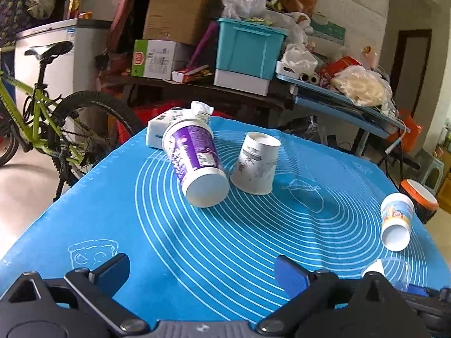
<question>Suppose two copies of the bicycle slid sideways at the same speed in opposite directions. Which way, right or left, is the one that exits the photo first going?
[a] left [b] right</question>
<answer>a</answer>
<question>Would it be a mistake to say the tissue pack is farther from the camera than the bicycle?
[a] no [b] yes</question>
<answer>b</answer>
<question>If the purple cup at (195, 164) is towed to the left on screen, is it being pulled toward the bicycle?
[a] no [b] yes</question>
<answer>b</answer>
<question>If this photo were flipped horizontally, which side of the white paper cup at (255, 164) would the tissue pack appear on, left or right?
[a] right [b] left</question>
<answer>a</answer>
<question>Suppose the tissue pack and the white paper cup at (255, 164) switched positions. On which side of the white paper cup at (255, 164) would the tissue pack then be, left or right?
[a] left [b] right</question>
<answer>b</answer>
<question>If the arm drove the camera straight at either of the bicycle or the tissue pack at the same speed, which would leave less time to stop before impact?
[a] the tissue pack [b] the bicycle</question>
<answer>a</answer>
